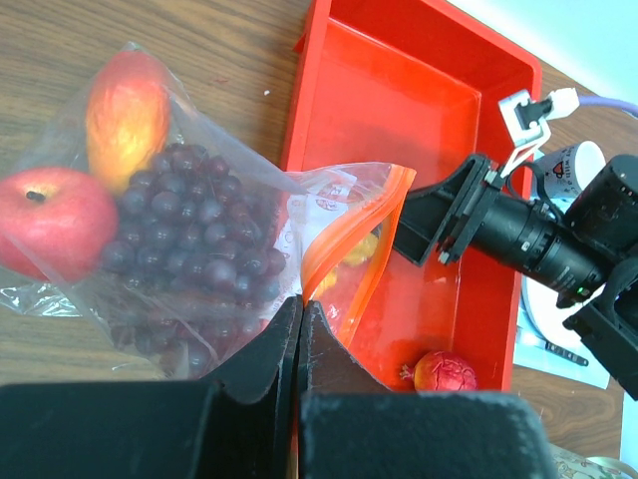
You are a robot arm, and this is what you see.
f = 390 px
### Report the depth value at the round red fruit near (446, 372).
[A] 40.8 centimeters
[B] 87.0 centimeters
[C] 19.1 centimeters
A

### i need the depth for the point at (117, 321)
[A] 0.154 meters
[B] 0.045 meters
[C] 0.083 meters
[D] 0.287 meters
D

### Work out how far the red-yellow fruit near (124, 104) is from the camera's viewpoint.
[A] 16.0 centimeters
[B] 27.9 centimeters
B

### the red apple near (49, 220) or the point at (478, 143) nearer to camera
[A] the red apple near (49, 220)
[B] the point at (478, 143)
A

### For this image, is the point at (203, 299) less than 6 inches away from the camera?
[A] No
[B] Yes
A

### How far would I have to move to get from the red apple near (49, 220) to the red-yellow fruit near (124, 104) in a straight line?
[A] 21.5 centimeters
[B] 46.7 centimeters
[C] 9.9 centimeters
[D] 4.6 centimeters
C

